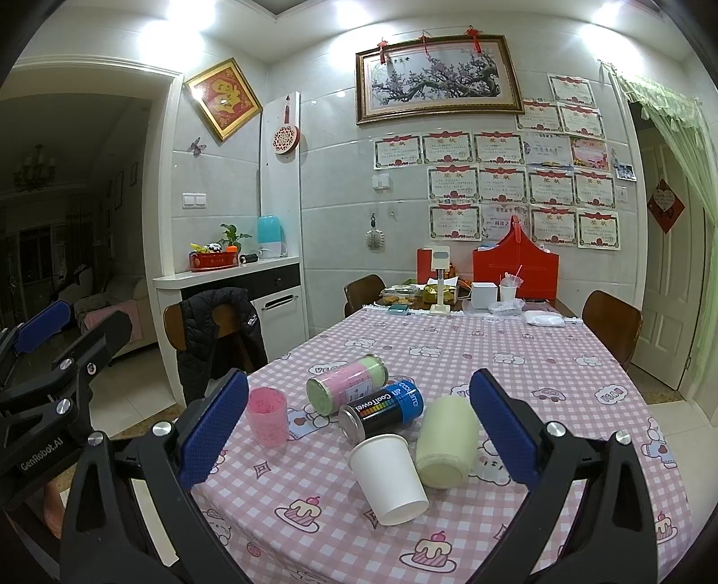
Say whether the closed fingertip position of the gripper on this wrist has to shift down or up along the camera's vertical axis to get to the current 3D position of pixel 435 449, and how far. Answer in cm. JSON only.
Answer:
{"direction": "down", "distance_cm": 12.9}

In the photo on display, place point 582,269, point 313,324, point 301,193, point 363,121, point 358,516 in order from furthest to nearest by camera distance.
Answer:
point 313,324 → point 301,193 → point 363,121 → point 582,269 → point 358,516

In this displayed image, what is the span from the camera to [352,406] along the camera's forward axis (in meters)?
0.34

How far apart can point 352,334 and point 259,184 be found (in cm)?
150.5

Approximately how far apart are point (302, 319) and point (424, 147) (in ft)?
4.29

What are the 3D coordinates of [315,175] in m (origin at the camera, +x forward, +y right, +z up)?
(1.629, -0.268, 0.736)

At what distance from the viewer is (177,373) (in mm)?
1331

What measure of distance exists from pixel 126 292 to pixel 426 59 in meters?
3.33

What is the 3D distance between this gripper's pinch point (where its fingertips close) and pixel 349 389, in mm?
314

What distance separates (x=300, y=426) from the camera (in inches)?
15.44

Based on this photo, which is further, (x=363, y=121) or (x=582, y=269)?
(x=363, y=121)

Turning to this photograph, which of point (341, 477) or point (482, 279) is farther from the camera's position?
point (482, 279)

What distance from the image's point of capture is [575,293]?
112.0cm

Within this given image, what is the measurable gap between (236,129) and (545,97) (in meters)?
1.89

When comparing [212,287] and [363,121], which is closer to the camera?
[212,287]

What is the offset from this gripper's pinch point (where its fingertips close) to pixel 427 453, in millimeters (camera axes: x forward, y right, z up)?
(124, 72, -135)

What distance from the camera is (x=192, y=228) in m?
1.34

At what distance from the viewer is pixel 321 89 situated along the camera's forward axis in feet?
4.84

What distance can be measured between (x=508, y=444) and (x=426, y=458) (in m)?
0.21

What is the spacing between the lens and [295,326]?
1.77 metres

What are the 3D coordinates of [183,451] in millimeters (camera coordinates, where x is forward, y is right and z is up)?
(60, -52, -47)

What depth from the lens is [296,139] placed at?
156.4 cm

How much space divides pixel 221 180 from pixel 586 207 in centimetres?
209.5

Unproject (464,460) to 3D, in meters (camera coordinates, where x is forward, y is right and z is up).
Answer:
(0.238, 0.112, -0.176)

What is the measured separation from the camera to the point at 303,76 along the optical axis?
150.1cm

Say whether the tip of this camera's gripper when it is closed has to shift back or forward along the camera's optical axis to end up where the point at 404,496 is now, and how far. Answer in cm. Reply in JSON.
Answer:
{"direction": "forward", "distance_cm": 7.7}

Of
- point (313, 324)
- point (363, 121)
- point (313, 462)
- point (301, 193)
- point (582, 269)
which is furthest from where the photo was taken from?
point (313, 324)
